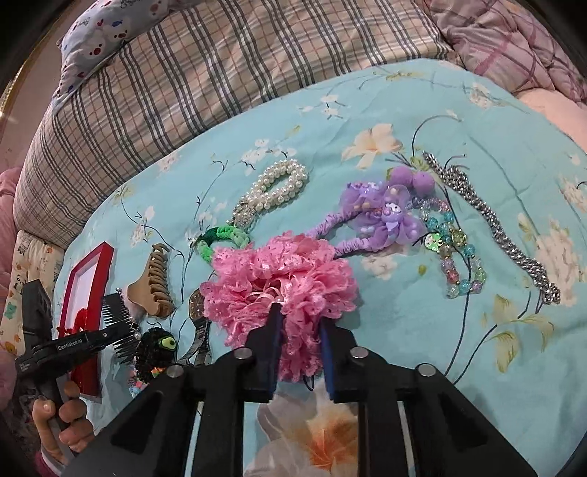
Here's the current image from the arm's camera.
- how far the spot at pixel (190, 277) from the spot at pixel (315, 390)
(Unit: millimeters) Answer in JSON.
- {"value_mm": 168}
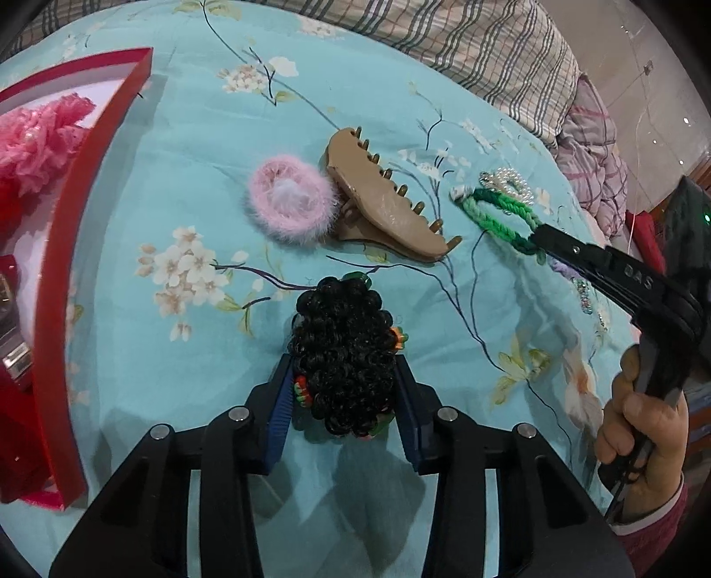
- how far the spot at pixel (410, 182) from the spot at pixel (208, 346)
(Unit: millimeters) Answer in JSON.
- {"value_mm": 178}
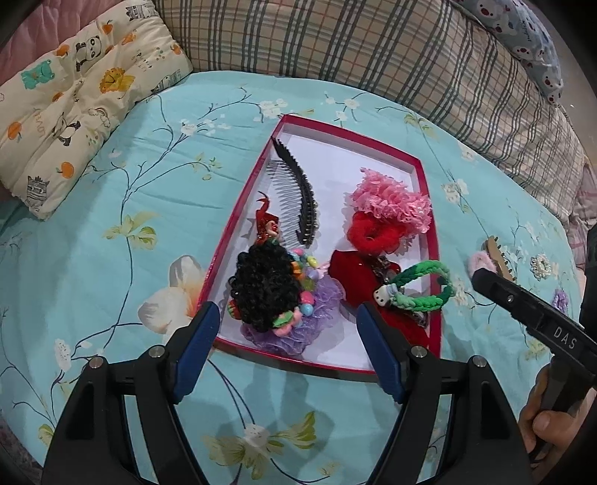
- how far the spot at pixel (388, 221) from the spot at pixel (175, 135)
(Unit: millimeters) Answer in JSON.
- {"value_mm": 297}
